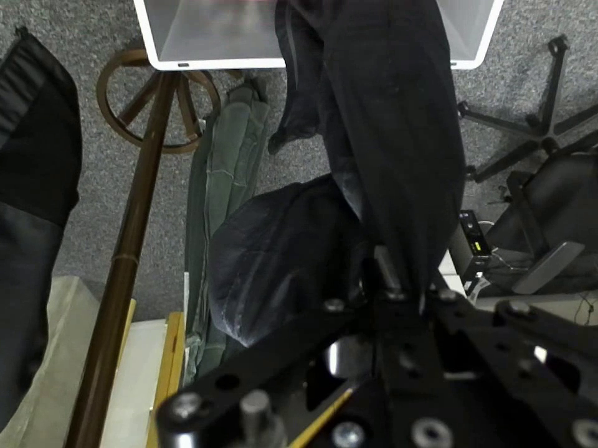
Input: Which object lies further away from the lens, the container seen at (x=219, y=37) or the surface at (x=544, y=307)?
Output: surface at (x=544, y=307)
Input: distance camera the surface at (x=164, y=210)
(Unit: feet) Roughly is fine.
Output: 7
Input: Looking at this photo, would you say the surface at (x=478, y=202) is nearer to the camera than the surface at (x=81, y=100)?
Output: nope
